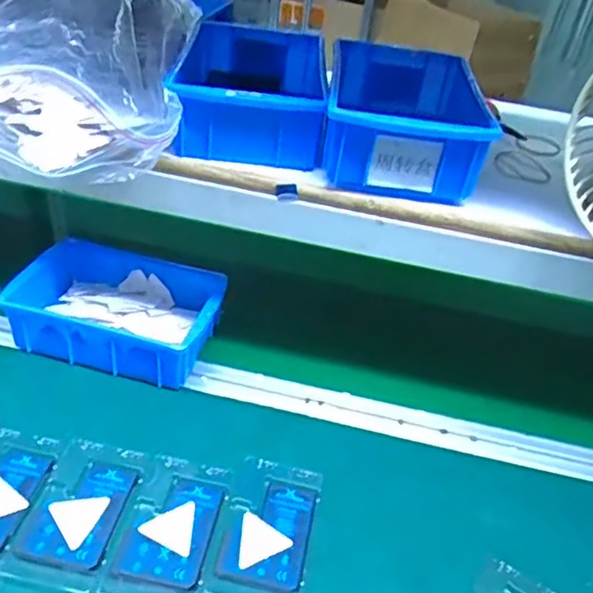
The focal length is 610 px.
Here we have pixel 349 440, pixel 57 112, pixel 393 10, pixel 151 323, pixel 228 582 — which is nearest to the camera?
pixel 228 582

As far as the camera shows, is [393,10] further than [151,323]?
Yes

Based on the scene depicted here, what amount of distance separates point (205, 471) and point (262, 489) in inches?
2.06

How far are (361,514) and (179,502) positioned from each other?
0.15m

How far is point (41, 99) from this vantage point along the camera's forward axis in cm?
51.9

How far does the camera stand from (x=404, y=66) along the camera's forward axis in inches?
23.98

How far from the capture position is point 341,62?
0.62 meters

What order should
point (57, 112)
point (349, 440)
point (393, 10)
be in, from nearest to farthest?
point (57, 112) → point (349, 440) → point (393, 10)

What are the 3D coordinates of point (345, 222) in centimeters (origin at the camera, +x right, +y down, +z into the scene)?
(4.2, -6.3, 52.1)

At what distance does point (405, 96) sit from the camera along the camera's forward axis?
2.068 feet

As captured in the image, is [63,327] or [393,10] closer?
[63,327]

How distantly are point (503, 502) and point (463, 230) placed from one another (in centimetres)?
24.6

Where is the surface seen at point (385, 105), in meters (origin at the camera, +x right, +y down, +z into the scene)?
(0.094, -0.200, 0.641)

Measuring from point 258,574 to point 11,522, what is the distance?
0.649ft

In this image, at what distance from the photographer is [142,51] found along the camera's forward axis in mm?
516

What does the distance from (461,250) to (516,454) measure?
9.09 inches

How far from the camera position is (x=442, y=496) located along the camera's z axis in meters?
0.54

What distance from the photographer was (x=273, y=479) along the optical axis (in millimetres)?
533

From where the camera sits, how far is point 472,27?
88.24 inches

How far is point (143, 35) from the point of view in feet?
1.72

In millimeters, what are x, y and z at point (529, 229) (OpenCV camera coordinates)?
(186, -53, 488)

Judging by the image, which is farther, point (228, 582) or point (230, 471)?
point (230, 471)

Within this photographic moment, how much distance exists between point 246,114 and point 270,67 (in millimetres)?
185
